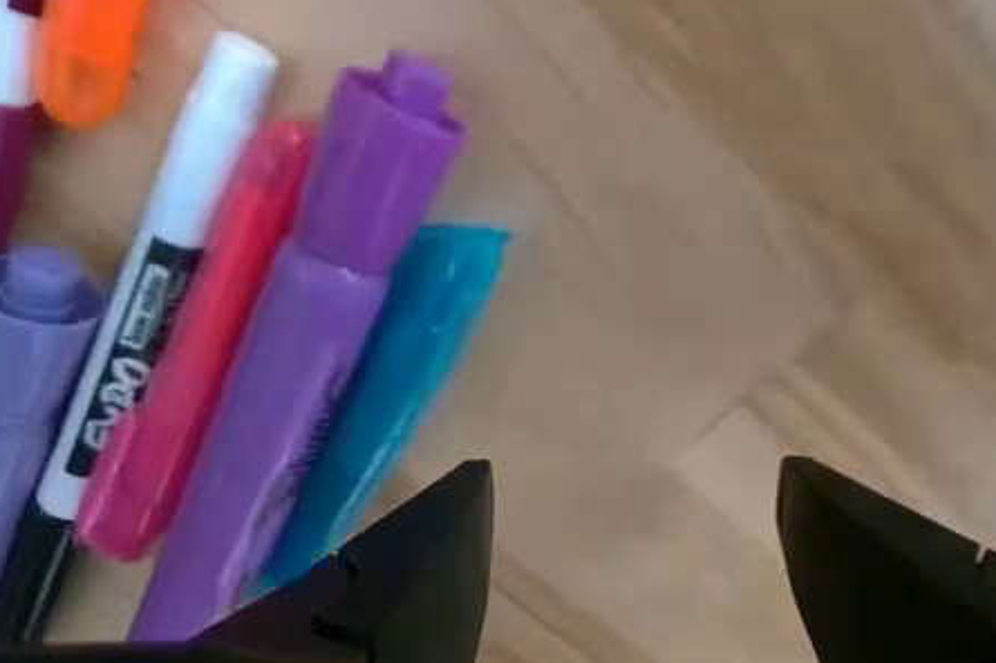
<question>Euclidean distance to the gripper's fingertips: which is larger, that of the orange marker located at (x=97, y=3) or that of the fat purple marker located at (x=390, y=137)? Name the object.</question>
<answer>orange marker</answer>
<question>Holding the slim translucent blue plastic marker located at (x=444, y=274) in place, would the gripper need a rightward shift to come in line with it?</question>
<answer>No</answer>
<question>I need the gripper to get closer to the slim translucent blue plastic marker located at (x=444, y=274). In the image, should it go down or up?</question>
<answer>up</answer>
